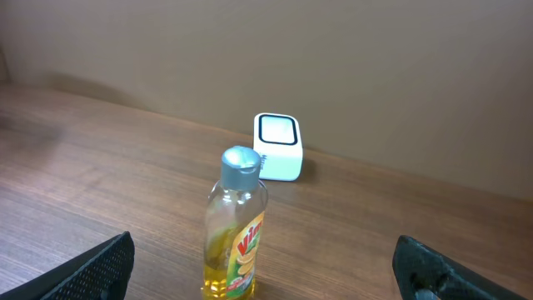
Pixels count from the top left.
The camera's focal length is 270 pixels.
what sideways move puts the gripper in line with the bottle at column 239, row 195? Left 2.0 centimeters.
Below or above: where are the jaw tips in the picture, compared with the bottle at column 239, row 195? Below.
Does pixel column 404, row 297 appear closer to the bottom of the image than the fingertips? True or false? True.
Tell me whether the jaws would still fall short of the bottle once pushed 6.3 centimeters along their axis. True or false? True.
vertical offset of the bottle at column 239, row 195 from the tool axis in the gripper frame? Down 4.8 centimeters.
